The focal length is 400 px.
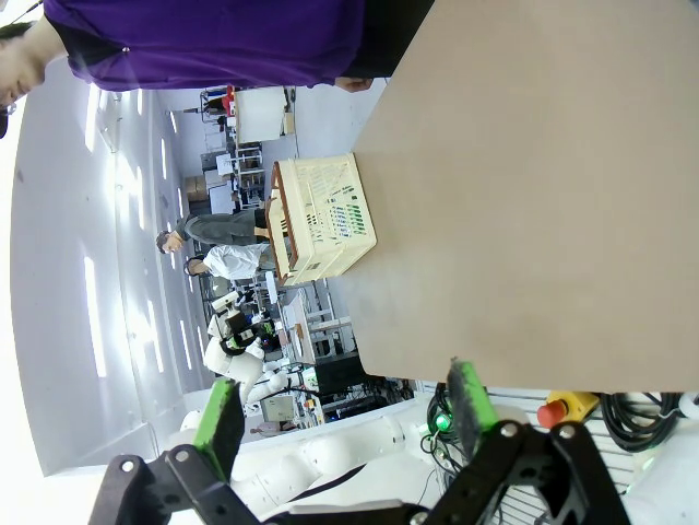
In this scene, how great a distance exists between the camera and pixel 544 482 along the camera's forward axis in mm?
91

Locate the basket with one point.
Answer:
[321,220]

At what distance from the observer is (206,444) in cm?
10.5
